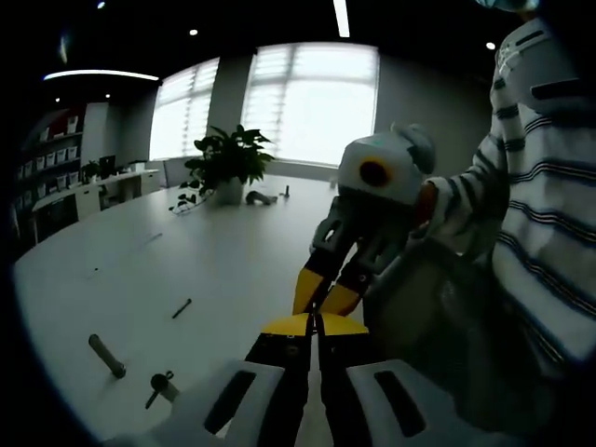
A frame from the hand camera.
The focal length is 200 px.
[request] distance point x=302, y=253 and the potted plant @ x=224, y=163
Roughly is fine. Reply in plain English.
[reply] The distance of point x=302, y=253 from the potted plant @ x=224, y=163 is about 564 mm.
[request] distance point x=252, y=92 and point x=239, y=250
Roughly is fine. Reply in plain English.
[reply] The distance of point x=252, y=92 from point x=239, y=250 is about 2696 mm.
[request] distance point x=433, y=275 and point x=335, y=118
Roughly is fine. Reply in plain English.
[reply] The distance of point x=433, y=275 from point x=335, y=118 is about 2394 mm.
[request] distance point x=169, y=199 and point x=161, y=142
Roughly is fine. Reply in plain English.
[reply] The distance of point x=169, y=199 from point x=161, y=142 is about 3335 mm.
